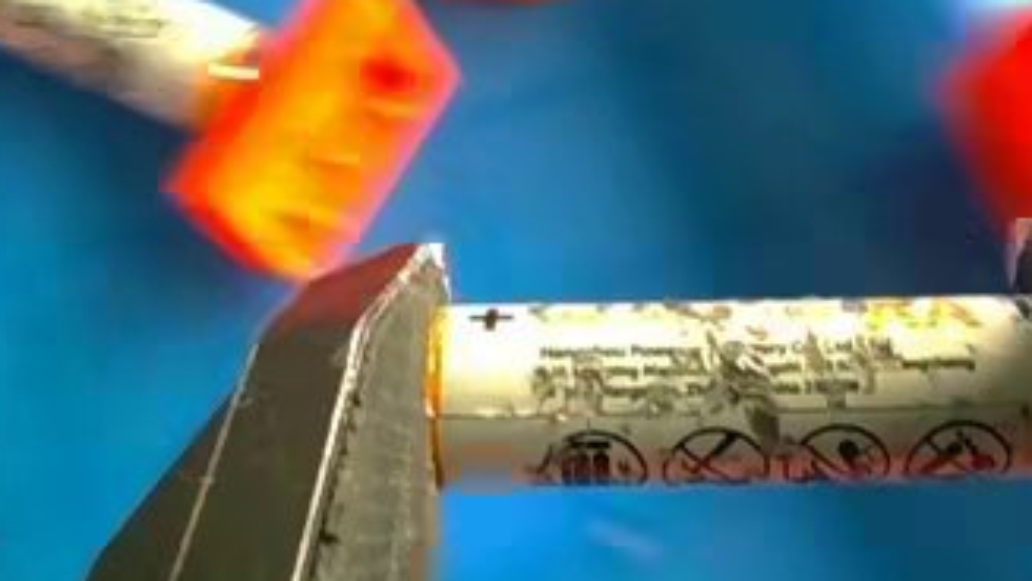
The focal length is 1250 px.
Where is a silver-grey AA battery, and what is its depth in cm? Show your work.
Location: (875, 389)
Opposite edges: (752, 305), (755, 482)
Span in the image = √((755 − 752)² + (482 − 305)²) = 177 px
Actual span ≈ 1.3 cm
Depth = focal length × actual span / span in the image = 1250 × 1.3 / 177 = 9.2 cm
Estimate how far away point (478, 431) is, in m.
0.091
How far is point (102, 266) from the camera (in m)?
0.144
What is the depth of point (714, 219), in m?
0.154
